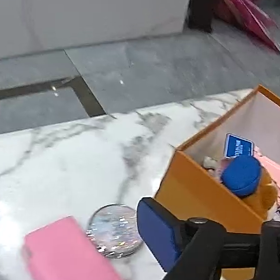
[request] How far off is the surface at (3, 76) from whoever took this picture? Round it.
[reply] 122 centimetres from the camera.
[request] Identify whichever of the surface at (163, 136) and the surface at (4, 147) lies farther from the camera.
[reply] The surface at (163, 136), by depth.
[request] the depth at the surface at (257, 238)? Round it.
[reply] That's 10 centimetres.
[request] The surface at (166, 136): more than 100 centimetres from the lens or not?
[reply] No
